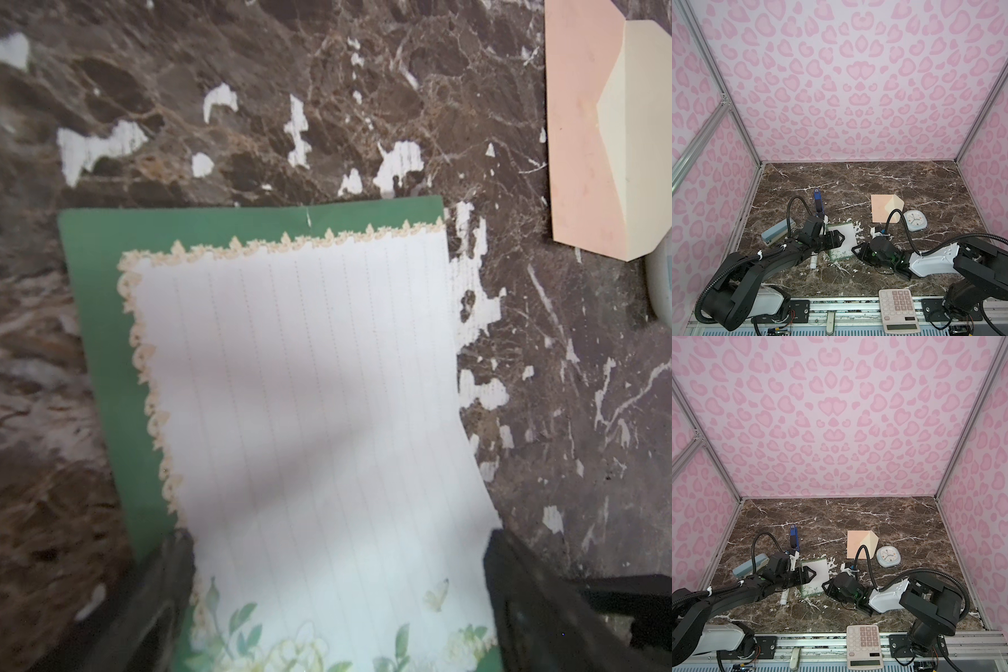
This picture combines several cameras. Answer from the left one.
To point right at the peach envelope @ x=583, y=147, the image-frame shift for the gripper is up.
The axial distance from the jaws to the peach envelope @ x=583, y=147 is 187 millimeters.
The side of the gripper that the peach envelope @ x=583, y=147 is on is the right.
